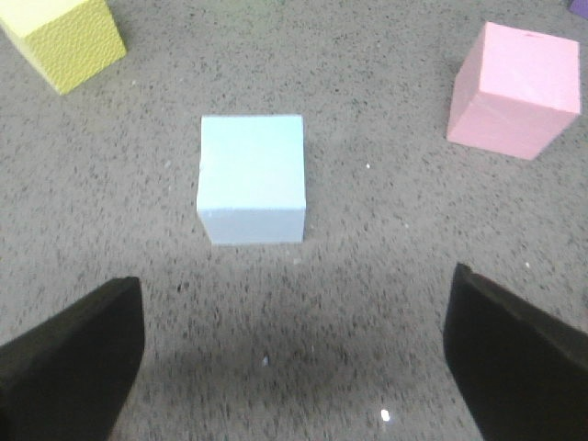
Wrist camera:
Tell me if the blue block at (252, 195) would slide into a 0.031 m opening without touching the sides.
no
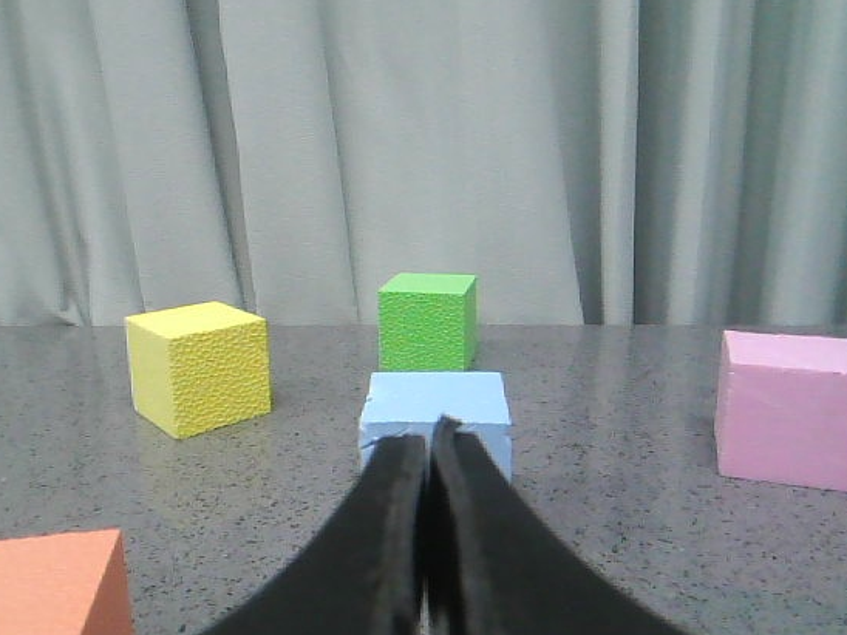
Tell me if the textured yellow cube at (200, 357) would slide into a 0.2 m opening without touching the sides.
yes
